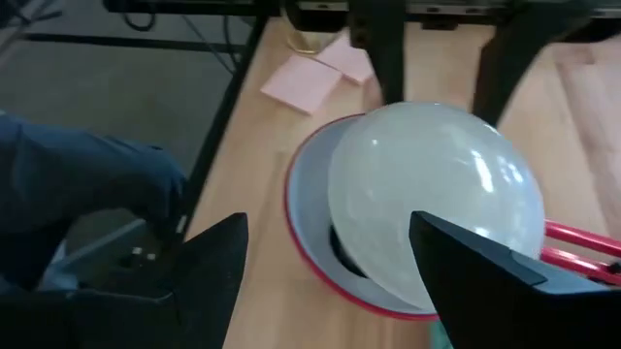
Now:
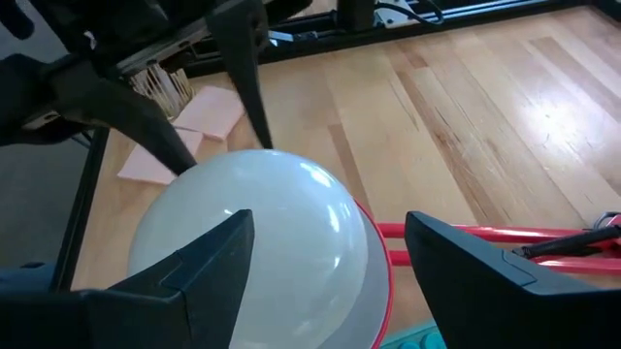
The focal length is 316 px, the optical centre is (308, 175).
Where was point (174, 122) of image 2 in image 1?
[317, 56]
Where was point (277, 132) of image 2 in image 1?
[414, 92]
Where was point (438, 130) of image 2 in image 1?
[588, 134]
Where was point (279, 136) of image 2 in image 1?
[415, 96]
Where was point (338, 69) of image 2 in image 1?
hidden
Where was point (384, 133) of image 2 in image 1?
[525, 121]
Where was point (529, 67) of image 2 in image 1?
out of view
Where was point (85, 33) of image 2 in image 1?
moved
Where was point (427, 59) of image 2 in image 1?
[596, 57]
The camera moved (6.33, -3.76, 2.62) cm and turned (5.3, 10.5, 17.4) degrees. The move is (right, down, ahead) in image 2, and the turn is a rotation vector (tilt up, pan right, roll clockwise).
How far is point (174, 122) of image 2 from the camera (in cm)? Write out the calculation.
In image 1: (317, 56)
Lens distortion: small
Without the rotation = (317, 56) rotated by (-5.3, -10.5, -17.4) degrees = (229, 97)
Disparity in x = 229 - 174 = 55 px
Pixels from centre = 229 - 308 = -79 px
Depth = (focal length * move right - pixels from centre * move ahead) / disparity = (316 * 6.33 - (-79) * 2.62) / 55 = (2000.28 - (-206.98)) / 55 = 2207.26 / 55 = 40.1 cm
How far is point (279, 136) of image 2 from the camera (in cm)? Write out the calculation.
In image 1: (415, 96)
Lens distortion: small
Without the rotation = (415, 96) rotated by (-5.3, -10.5, -17.4) degrees = (331, 110)
Disparity in x = 331 - 279 = 52 px
Pixels from centre = 331 - 308 = 23 px
Depth = (focal length * move right - pixels from centre * move ahead) / disparity = (316 * 6.33 - 23 * 2.62) / 52 = (2000.28 - 60.26) / 52 = 1940.02 / 52 = 37.3 cm
